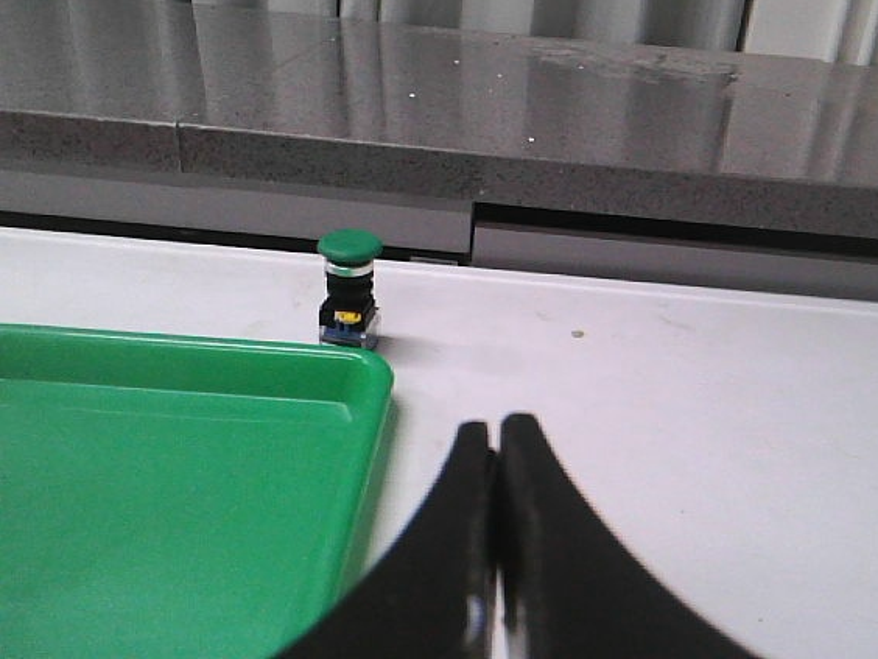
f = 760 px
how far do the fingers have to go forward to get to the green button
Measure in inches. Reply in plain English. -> About 13.6 in.
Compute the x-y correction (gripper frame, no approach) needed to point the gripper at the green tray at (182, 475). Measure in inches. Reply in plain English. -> It's 6.2 in to the left and 6.4 in down in the gripper's frame.
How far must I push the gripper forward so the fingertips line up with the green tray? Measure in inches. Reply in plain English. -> Approximately 9.0 in.
